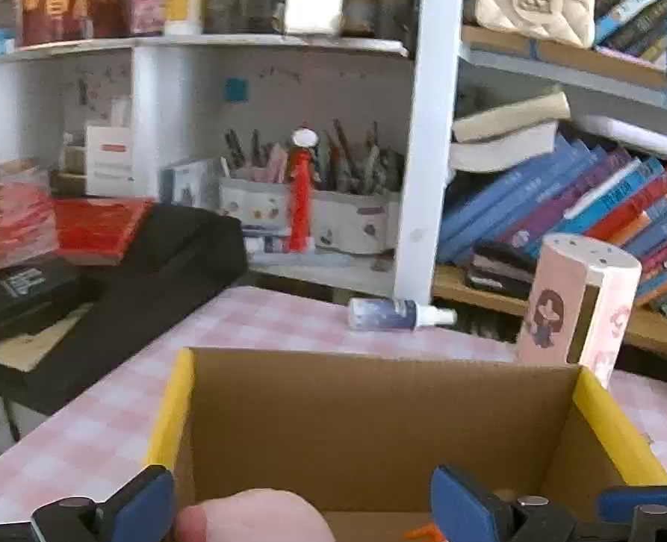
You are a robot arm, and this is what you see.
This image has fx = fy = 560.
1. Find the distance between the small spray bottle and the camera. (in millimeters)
575 mm
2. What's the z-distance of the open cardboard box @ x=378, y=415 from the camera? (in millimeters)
303 mm
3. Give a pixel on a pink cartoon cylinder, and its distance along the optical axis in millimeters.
x=579, y=303, 363 mm
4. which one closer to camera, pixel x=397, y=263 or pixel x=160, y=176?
Pixel x=397, y=263
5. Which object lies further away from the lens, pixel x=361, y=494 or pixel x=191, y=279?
Pixel x=191, y=279
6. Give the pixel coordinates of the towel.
Not in the image
